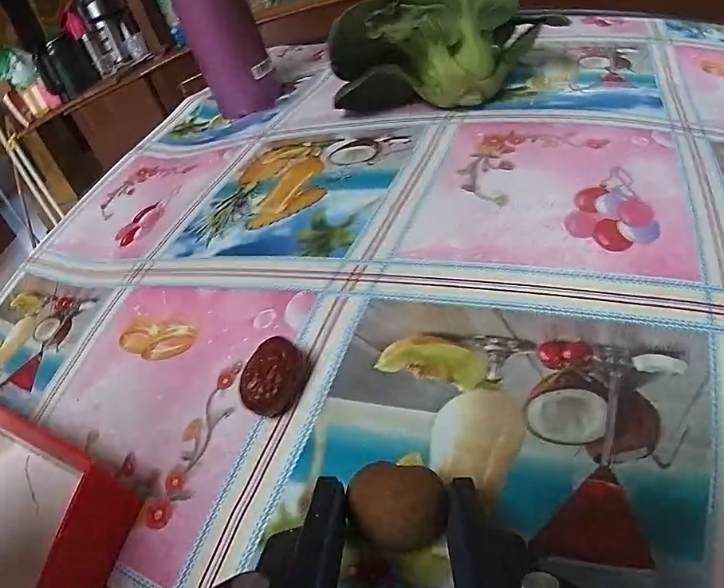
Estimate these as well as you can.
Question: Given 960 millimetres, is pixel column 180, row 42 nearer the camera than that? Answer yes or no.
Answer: No.

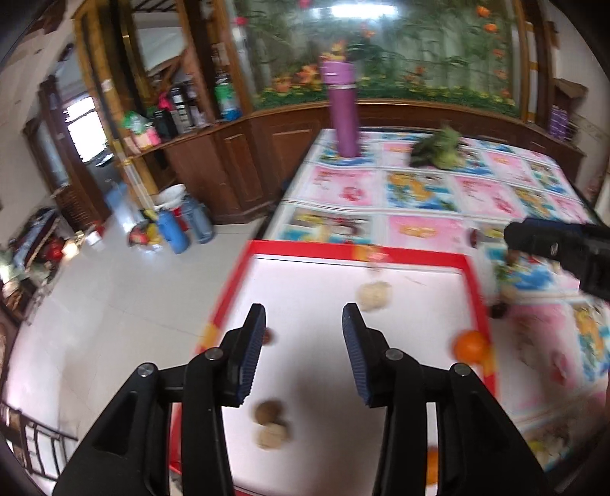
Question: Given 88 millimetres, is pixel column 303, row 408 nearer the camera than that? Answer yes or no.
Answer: No.

